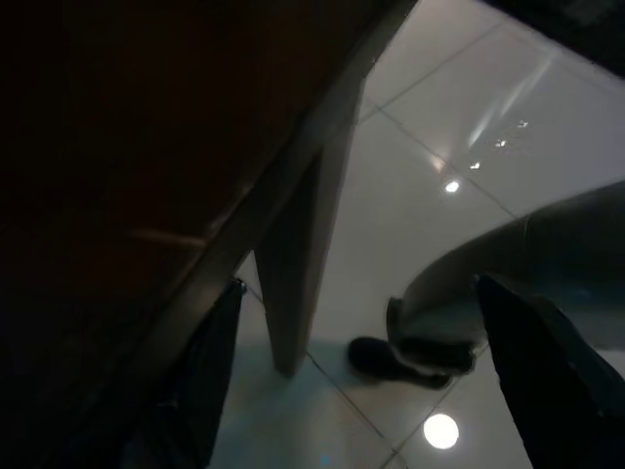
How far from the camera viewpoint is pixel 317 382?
0.63m

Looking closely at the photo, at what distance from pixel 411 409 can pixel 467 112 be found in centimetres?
62.8

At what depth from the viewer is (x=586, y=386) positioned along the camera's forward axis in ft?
0.21

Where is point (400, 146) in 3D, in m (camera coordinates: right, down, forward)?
(0.175, -0.181, 0.828)

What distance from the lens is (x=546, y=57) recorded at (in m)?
0.98

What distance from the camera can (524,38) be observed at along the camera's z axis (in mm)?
1012

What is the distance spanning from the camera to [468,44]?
3.197 feet

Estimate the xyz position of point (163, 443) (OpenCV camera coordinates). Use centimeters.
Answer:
(-2.5, 3.5, 6.5)

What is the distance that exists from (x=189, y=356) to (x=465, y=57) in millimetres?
1057

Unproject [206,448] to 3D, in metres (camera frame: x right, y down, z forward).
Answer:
(-0.022, 0.043, 0.079)

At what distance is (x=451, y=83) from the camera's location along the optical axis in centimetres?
90.7

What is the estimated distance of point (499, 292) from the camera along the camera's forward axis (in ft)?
0.32

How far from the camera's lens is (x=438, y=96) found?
2.918 ft

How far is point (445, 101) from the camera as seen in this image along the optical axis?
2.906ft

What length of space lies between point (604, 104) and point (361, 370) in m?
0.84
